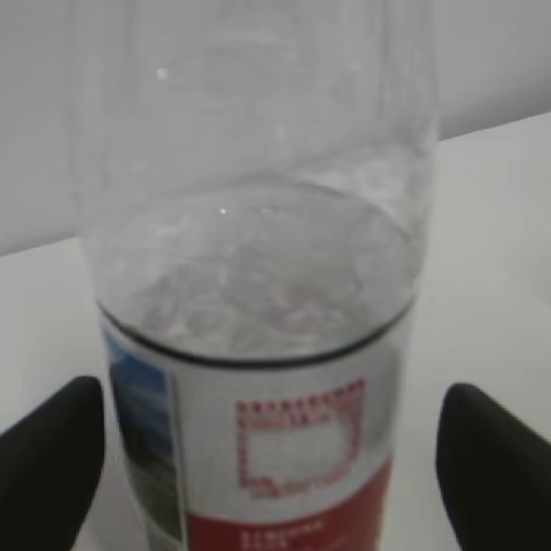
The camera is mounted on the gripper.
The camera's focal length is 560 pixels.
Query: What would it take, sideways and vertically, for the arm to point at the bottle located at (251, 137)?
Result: left: 16 mm / up: 5 mm
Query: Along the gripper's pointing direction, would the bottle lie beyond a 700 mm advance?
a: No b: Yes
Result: a: No
